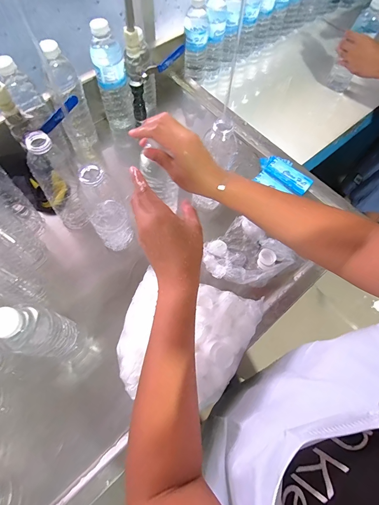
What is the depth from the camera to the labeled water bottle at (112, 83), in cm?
61.3
